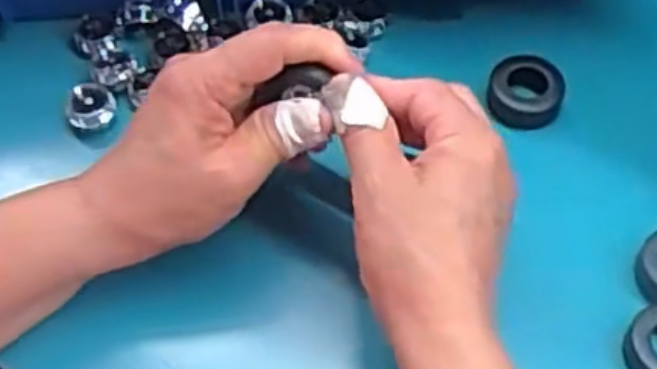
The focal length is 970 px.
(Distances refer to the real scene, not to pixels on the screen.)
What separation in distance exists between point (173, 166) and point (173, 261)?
80 mm

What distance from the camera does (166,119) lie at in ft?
1.370

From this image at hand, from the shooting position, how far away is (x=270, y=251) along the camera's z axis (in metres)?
0.476

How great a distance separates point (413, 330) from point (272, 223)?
0.134m

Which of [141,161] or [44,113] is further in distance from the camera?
[44,113]

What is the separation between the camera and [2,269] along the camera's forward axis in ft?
1.383

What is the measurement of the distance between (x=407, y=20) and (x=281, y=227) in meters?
0.148

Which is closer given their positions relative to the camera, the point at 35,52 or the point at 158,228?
the point at 158,228

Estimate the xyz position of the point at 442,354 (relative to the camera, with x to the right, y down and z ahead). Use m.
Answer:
(0.042, 0.063, 0.360)

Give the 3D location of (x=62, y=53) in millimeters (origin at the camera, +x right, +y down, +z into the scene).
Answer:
(-156, -77, 568)

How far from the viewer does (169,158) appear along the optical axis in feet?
1.354

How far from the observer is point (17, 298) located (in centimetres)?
42.8

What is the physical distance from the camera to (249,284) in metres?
0.472

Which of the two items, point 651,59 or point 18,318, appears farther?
point 651,59

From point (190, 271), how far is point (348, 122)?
12.1 centimetres

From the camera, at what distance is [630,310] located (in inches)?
17.52

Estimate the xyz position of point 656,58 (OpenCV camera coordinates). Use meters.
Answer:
(0.182, -0.070, 0.544)

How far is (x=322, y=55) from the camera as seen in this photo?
0.421m

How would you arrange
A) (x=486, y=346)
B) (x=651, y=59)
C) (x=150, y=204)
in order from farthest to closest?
1. (x=651, y=59)
2. (x=150, y=204)
3. (x=486, y=346)

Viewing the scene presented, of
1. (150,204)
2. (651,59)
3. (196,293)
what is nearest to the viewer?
(150,204)

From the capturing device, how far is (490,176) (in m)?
0.384

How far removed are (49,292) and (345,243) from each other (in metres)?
0.141
